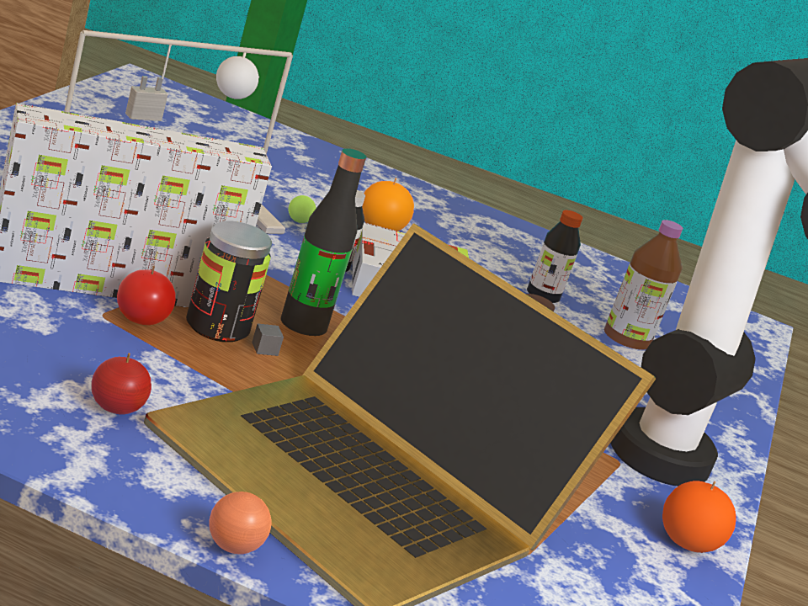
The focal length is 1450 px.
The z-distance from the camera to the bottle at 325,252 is 1.72 m.
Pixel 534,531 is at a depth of 1.47 m.
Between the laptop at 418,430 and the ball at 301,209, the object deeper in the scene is the ball.
